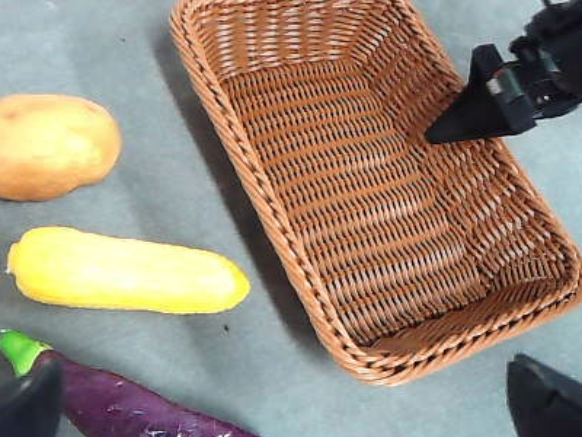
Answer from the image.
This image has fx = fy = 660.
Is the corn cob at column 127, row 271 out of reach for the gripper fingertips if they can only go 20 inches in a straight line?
no

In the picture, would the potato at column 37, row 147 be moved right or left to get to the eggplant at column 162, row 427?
right

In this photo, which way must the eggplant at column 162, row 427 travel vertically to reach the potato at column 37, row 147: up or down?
up

